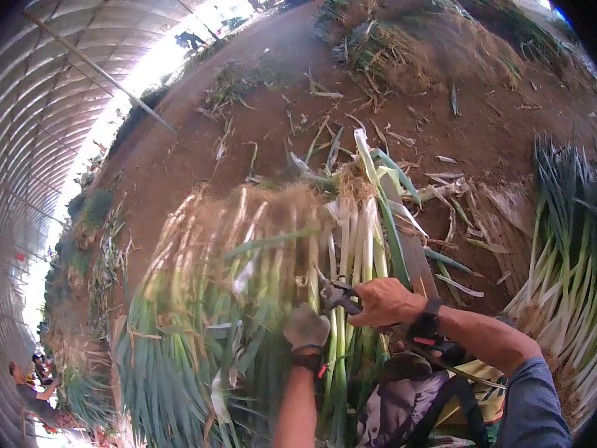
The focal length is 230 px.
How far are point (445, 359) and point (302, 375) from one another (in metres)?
0.26

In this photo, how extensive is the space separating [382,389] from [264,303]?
38.2 centimetres

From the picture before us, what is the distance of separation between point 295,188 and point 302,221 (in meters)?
0.12

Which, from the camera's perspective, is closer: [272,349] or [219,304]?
[272,349]

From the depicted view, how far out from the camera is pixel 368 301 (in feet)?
1.21

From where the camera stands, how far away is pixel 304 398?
32.7 centimetres

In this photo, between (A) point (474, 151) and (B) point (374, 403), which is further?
(A) point (474, 151)

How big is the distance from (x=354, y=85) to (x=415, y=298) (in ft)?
4.64

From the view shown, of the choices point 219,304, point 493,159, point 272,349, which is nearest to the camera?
point 272,349

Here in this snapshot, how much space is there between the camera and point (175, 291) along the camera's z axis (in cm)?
61.8

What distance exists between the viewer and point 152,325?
22.06 inches

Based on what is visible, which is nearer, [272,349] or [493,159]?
[272,349]

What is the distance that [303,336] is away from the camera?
44.6 centimetres

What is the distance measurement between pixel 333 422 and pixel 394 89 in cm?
150.4

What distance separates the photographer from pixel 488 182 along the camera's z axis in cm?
67.3

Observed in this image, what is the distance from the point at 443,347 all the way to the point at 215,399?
557mm

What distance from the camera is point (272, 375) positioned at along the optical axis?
45.5 cm

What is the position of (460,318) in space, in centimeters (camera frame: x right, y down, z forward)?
(24.0, 13.3, 25.5)

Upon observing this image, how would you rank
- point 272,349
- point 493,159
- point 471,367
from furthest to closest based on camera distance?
point 493,159 → point 272,349 → point 471,367

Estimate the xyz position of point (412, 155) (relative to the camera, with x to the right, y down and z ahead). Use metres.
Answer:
(0.510, -0.311, 0.904)

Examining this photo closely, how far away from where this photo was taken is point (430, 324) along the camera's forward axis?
28.6 centimetres

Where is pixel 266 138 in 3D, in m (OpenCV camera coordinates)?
(-0.201, -0.556, 1.401)

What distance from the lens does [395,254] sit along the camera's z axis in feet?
1.72
